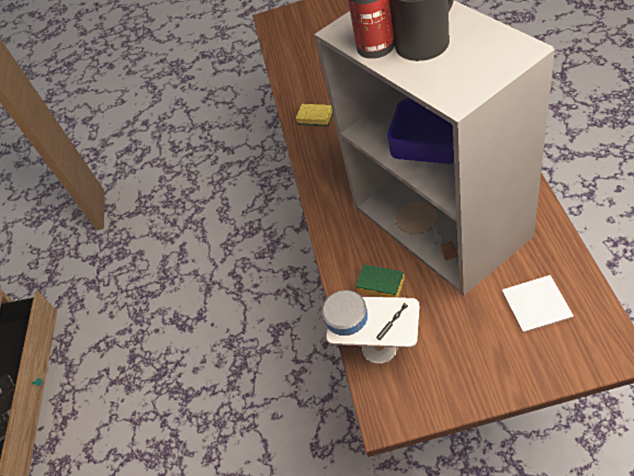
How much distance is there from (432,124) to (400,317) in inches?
15.71

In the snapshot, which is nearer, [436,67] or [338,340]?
[436,67]

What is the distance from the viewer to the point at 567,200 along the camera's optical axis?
234.3 centimetres

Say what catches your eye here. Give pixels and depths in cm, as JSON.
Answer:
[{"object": "tray", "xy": [420, 128], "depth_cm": 132.0}, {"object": "sponge", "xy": [314, 115], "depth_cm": 175.2}, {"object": "coaster", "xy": [416, 217], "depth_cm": 149.0}]

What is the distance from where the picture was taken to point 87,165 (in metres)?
2.73

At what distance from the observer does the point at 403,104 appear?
1.32m

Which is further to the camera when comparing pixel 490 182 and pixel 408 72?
pixel 490 182

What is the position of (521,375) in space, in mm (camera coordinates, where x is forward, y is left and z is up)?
(1233, -388, -261)

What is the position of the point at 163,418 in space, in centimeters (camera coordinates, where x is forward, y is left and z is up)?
(213.3, 50.4, -59.4)

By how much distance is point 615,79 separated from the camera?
8.714 feet

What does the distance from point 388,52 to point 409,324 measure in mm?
491

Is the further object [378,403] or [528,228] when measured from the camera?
[528,228]

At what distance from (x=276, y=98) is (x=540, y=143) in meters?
0.89

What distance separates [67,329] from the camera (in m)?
2.43

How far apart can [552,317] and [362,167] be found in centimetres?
51.8

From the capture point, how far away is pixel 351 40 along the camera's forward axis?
1.15m

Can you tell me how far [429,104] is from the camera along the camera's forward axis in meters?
1.01

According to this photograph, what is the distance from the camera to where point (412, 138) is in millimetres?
1308
